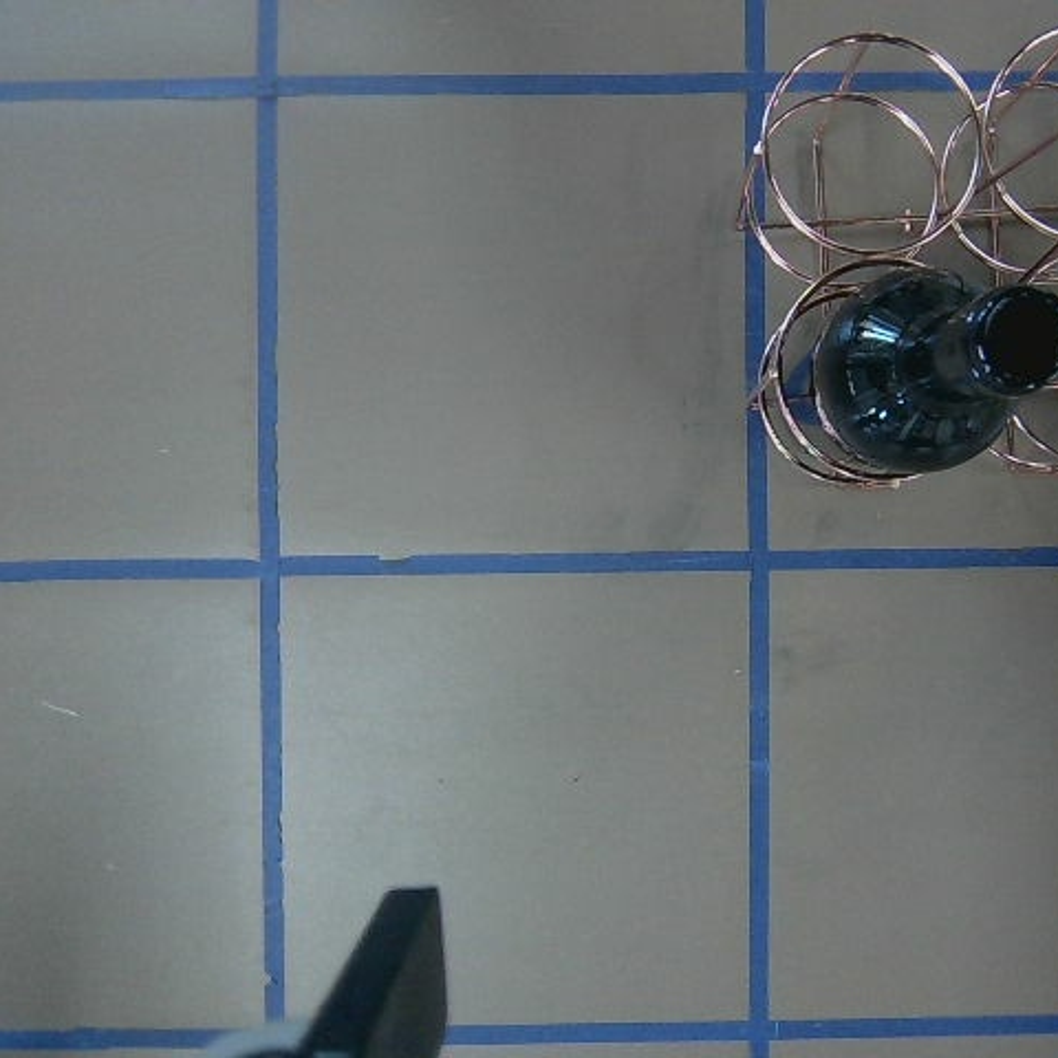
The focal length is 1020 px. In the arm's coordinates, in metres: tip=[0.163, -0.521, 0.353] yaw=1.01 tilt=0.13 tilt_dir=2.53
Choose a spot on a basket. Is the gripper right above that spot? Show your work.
Basket: at (862, 135)
Where the gripper would land: (693, 670)
Gap right in the image ≈ 0.089 m
Gap up in the image ≈ 0.268 m
Image right, in the arm's axes = (cos(yaw), sin(yaw)) = (cos(1.01), sin(1.01)) = (0.532, 0.847)
Image up, in the arm's axes = (-sin(yaw), cos(yaw)) = (-0.847, 0.532)
Move = gap right · image right + gap up · image up = 0.089 · (0.532, 0.847) + 0.268 · (-0.847, 0.532) = (-0.180, 0.218) m
Target = tip + move = (0.163, -0.521) + (-0.180, 0.218) = (-0.017, -0.303) m
Distance to move = √((-0.180)² + 0.218²) = 0.283 m
Lined up (within 0.02 m)? 0.283 ≥ 0.02, so no
